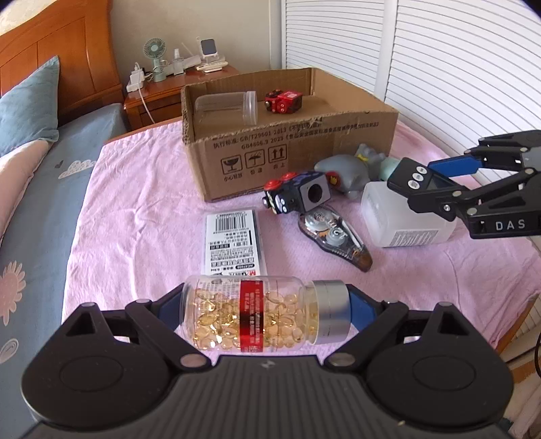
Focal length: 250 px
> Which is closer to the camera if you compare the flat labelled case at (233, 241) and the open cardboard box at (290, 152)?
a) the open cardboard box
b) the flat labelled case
b
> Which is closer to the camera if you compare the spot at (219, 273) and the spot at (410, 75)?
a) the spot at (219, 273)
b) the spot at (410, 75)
a
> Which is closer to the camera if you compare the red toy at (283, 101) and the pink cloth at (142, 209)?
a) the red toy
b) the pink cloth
b
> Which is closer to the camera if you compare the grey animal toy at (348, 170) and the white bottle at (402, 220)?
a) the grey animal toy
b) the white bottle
b
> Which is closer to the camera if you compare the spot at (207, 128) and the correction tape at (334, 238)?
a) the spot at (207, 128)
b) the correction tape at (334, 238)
b
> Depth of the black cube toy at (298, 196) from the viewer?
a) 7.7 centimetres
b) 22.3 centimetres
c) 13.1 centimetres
b
